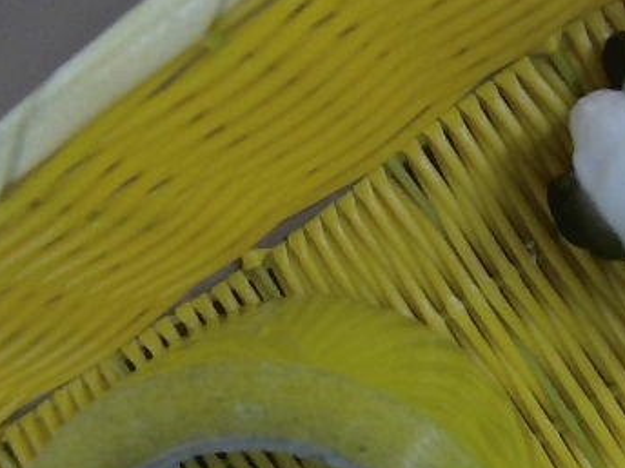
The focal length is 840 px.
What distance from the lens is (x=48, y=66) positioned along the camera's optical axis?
200 millimetres

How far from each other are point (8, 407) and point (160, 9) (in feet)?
0.406

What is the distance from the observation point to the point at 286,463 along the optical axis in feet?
0.660

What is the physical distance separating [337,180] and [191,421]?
63 millimetres

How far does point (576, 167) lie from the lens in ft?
0.471

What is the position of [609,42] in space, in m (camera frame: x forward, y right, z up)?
(0.163, 0.059, 0.038)

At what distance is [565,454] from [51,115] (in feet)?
0.423

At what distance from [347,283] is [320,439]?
0.176 feet

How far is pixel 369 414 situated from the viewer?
5.64 inches

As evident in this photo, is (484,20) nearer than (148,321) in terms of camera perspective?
Yes

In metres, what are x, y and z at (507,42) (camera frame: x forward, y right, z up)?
(0.164, 0.039, 0.038)

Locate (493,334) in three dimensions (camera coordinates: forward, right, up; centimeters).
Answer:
(18.4, 4.0, -2.3)

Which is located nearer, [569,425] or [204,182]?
[204,182]

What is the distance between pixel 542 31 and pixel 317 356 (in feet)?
0.260

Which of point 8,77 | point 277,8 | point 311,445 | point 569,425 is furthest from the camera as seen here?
point 8,77

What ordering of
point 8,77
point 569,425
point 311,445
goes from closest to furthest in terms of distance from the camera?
point 311,445
point 569,425
point 8,77

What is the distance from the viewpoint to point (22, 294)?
0.162 meters

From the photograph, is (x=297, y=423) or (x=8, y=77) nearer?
(x=297, y=423)

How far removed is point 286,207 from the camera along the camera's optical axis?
185mm

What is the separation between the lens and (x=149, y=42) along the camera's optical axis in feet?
0.400

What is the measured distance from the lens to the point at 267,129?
15.1 cm

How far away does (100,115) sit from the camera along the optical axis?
0.128m

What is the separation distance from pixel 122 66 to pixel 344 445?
7.1 cm
